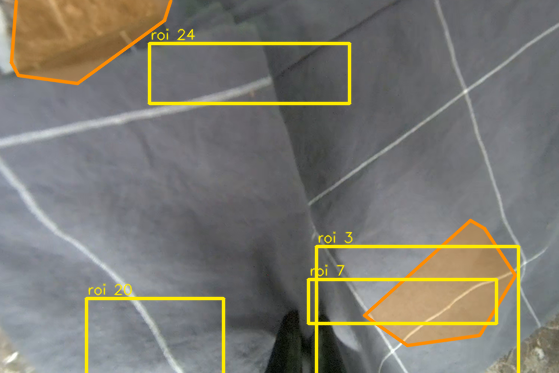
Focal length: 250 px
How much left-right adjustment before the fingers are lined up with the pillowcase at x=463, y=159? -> Right: 67 mm
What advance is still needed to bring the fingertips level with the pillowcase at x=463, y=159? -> 43 mm
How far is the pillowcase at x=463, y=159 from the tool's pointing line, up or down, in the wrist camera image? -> Up: 47 mm
